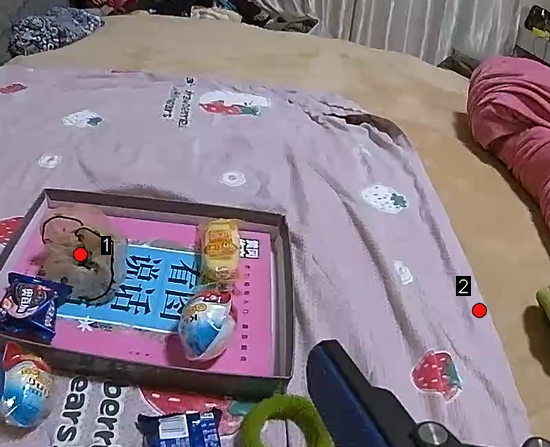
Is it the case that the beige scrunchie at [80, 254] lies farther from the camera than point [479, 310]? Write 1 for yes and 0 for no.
0
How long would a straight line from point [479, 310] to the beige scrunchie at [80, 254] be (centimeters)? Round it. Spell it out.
Forty-eight centimetres.
